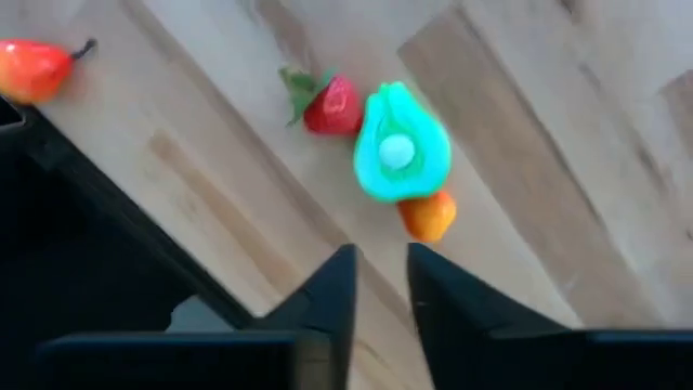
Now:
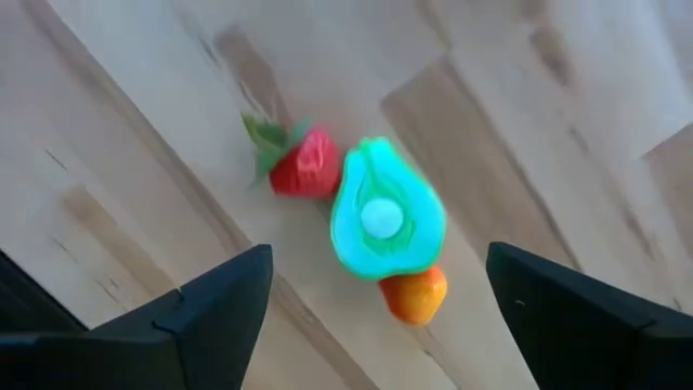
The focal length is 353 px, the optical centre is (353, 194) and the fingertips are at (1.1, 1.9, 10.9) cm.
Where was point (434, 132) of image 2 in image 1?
[448, 75]
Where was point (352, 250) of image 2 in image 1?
[371, 178]
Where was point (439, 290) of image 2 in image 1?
[447, 212]
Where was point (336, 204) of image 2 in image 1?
[358, 140]
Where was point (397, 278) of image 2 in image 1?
[410, 202]
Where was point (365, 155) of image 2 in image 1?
[383, 98]
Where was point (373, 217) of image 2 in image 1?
[389, 151]
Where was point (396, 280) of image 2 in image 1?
[410, 203]
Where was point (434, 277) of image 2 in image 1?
[443, 201]
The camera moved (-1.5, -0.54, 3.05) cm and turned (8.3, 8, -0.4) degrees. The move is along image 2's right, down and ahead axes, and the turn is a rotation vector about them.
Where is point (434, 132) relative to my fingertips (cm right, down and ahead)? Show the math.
Same point in image 1: (448, 75)
Lens distortion: small
Corrected for the turn = (448, 75) rotated by (-8.3, -8, 0.4) degrees = (395, 133)
Shift in x = 395 − 434 = -39 px
Pixels from centre = 395 − 353 = 42 px
Depth = (focal length × move right − pixels from centre × move ahead) ÷ shift = (353 × (-1.5) − 42 × 3.05) ÷ (-39) = (-529.5 − 128.1) ÷ (-39) = -657.6 ÷ (-39) = 16.9 cm
Right of the camera = (x − centre x) × depth ÷ focal length = (434 − 353) × 16.9 ÷ 353 = 3.9 cm
Down from the camera = (y − centre y) × depth ÷ focal length = (132 − 194) × 16.9 ÷ 353 = -3.0 cm
From the fingertips = (right, down, depth) − fingertips = (3.9, -3.0, 16.9) − (1.1, 1.9, 10.9) = (2.8, -4.9, 6.0) cm
Would the fingertips close on that exact spot? no
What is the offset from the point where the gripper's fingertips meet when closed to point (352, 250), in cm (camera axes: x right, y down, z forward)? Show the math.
Same point in image 1: (371, 178)
Lens distortion: small
Corrected for the turn = (371, 178) rotated by (-8.3, -8, 0.4) degrees = (321, 229)
Shift in x = 321 − 352 = -31 px
Pixels from centre = 321 − 353 = -32 px
Depth = (focal length × move right − pixels from centre × move ahead) ÷ shift = (353 × (-1.5) − (-32) × 3.05) ÷ (-31) = (-529.5 − (-97.6)) ÷ (-31) = -431.9 ÷ (-31) = 13.9 cm
Right of the camera = (x − centre x) × depth ÷ focal length = (352 − 353) × 13.9 ÷ 353 = 0.0 cm
Down from the camera = (y − centre y) × depth ÷ focal length = (250 − 194) × 13.9 ÷ 353 = 2.2 cm
From the fingertips = (right, down, depth) − fingertips = (0.0, 2.2, 13.9) − (1.1, 1.9, 10.9) = (-1.1, 0.3, 3.0) cm
Would the fingertips close on that exact spot? no
